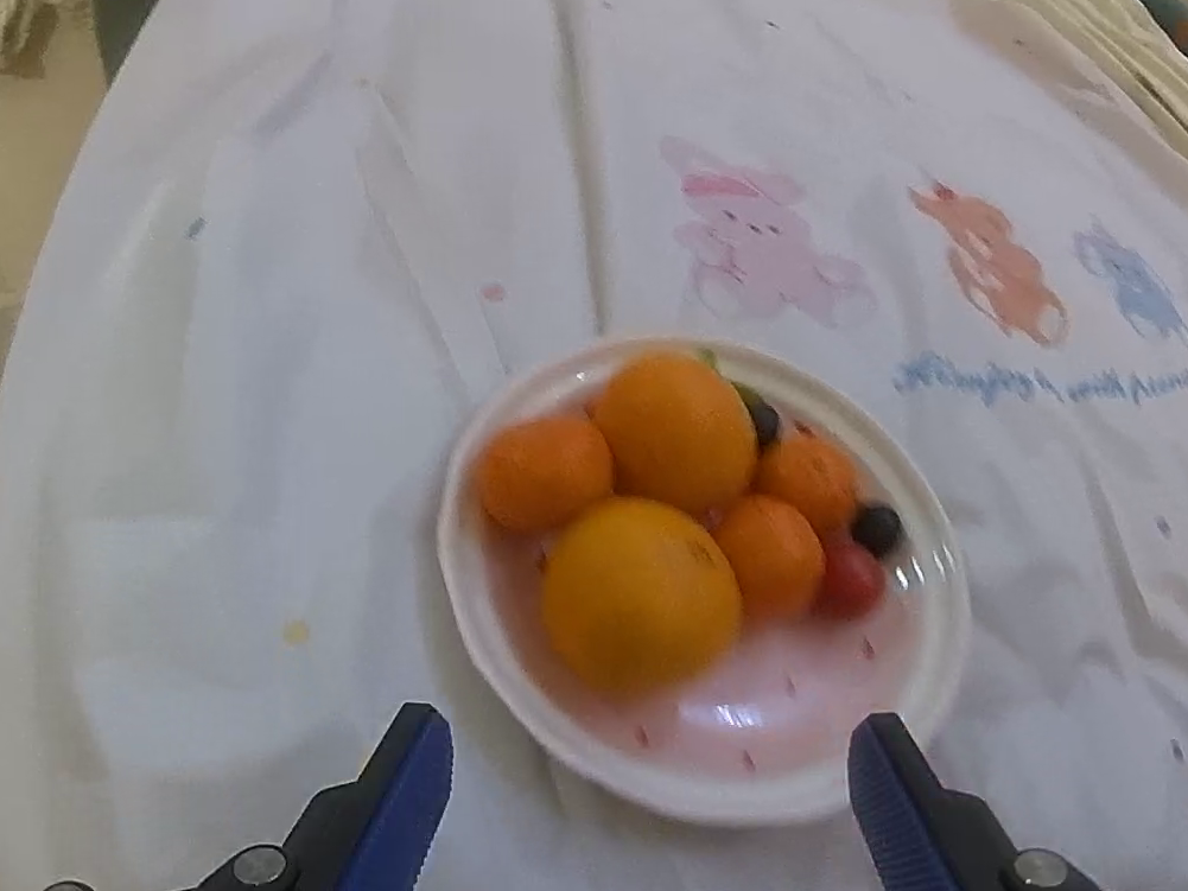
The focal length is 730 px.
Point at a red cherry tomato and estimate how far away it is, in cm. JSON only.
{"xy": [857, 579], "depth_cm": 26.2}
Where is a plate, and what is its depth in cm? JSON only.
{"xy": [745, 745], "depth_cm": 24.0}
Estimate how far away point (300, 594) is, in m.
0.209
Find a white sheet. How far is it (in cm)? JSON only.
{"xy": [421, 134], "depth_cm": 34.0}
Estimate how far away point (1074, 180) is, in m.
0.519
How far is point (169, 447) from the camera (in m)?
0.211
